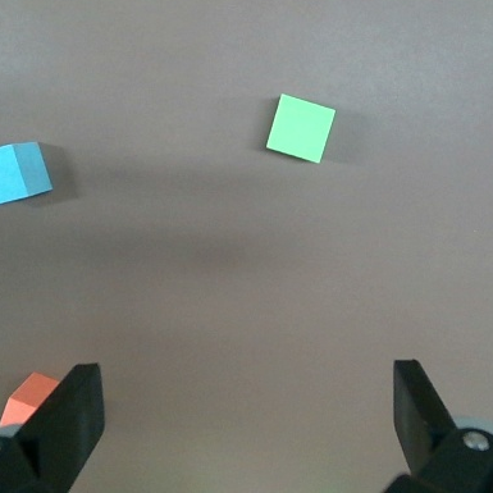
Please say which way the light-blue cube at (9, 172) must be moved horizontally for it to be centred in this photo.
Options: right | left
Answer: right
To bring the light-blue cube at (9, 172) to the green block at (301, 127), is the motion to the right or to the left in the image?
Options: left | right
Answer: right
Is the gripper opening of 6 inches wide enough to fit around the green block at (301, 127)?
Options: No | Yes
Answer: Yes
